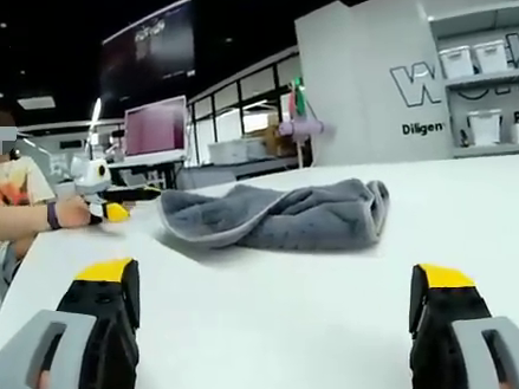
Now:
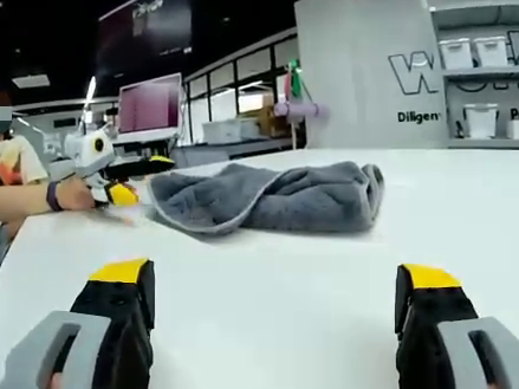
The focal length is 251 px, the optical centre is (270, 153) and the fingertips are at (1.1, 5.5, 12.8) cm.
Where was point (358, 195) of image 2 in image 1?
[362, 212]
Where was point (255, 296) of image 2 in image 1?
[263, 313]
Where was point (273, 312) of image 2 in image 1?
[280, 328]
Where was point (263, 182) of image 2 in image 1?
[268, 202]
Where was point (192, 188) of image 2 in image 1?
[199, 207]
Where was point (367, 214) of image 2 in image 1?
[371, 231]
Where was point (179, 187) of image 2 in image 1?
[187, 204]
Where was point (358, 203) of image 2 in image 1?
[363, 221]
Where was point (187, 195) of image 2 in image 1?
[194, 213]
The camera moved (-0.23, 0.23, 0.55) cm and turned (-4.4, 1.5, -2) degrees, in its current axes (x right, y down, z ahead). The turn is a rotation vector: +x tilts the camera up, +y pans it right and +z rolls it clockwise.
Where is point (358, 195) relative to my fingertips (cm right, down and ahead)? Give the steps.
Match in image 1: (362, 212)
Lens distortion: small
With the camera's turn undone = (362, 212) rotated by (4.4, -1.5, 2) degrees = (352, 195)
Disparity in x = 352 − 358 = -6 px, too small to triangulate
Depth by eye ≈ 22.9 cm
Right of the camera ≈ 8.5 cm
Down from the camera ≈ 4.0 cm
Offset = (right, down, depth) − fingertips = (8.5, 4.0, 22.9) − (1.1, 5.5, 12.8) = (7.4, -1.5, 10.1) cm
Is that point where the fingertips would close? no
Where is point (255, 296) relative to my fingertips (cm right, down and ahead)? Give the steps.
Match in image 1: (263, 313)
Lens distortion: too large to triangulate
Depth by eye ≈ 15.7 cm
Right of the camera ≈ -1.0 cm
Down from the camera ≈ 10.1 cm
Offset = (right, down, depth) − fingertips = (-1.0, 10.1, 15.7) − (1.1, 5.5, 12.8) = (-2.1, 4.6, 2.9) cm
Is that point where the fingertips would close? no
